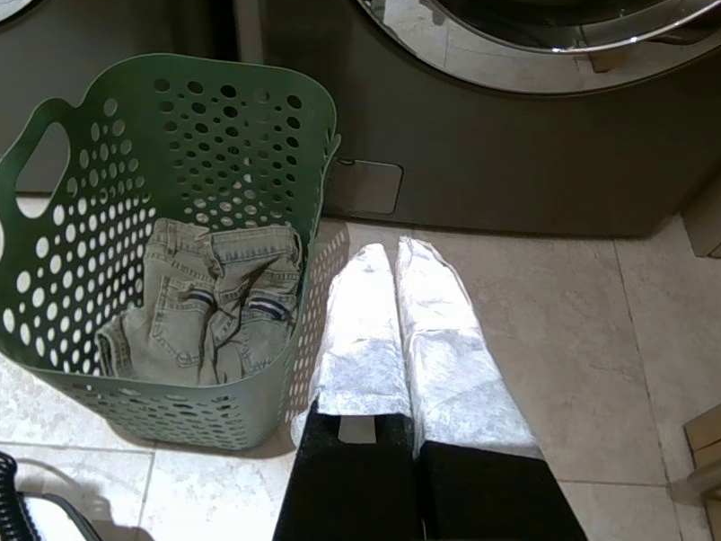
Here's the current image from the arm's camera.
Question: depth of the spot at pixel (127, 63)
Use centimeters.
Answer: Looks like 62.8 cm.

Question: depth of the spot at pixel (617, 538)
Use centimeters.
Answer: Looks like 70.2 cm.

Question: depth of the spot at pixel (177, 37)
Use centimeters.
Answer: Looks like 67.1 cm.

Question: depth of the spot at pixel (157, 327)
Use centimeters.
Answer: Looks like 70.2 cm.

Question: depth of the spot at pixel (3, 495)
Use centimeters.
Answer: Looks like 41.8 cm.

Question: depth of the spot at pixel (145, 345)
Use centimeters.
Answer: Looks like 69.2 cm.

